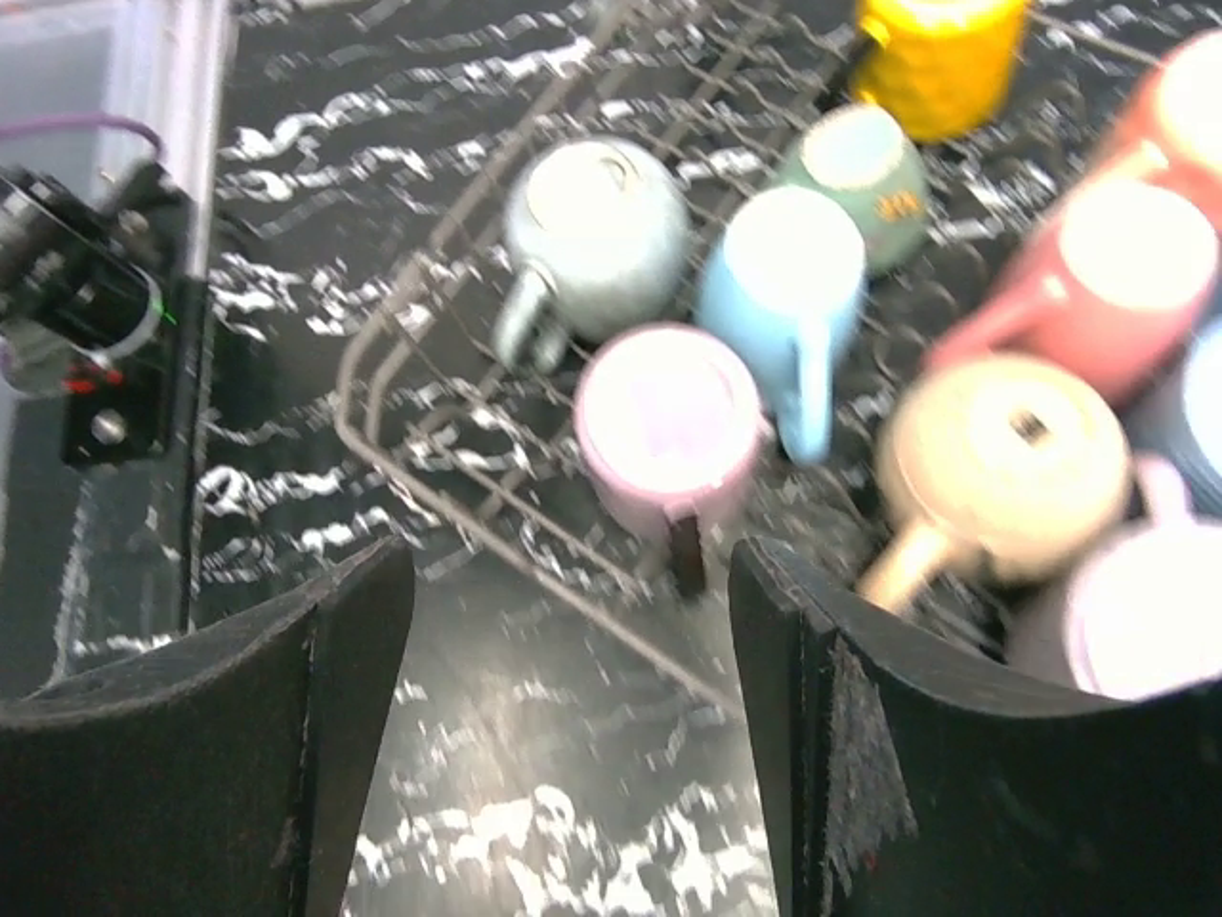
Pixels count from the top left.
After the grey-green cup located at (854, 153) and the lilac cup located at (669, 409) trade places, the lilac cup located at (669, 409) ends up on which side of where it started in the image, right or left?
right
If someone at the camera is told to take the leftmost of the two, which do they pick, the lilac cup located at (669, 409) or the sky-blue cup located at (1173, 421)?
the lilac cup
For someone standing opposite the camera and facing it, is the sky-blue cup located at (1173, 421) to their right or left of the grey-green cup located at (854, 153)?
left
